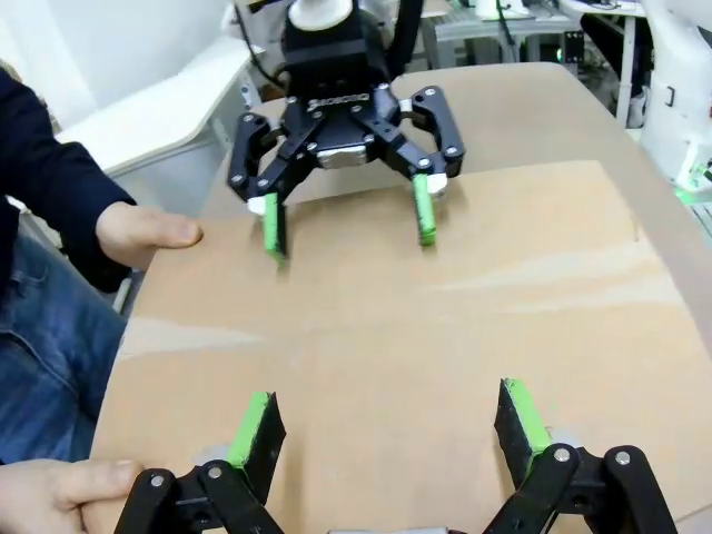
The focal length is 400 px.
Q: Which is farther out, point (422, 256) or point (654, 226)?
A: point (654, 226)
Q: Compared with point (81, 83), is point (518, 140) closer to the camera?
A: yes
Q: Give an estimate of the distance between point (422, 256) and point (99, 504). (in centimeters) Leave out the unit.
A: 23.5
Q: Along the camera's optical axis, how much farther is point (490, 17) than point (99, 504)? (in centimeters) Leave out the unit.
A: 114.3
Q: Determine the distance from point (664, 200) to point (490, 17). (in centimeters) Leave out the unit.
A: 134.4
Q: From this vantage point, how far off is point (664, 200)? (in centimeters) Leave out the unit.
A: 34.8
Q: what is distance between point (518, 140) and point (654, 226)
(in centimeters) Leave out the unit.
A: 20.4
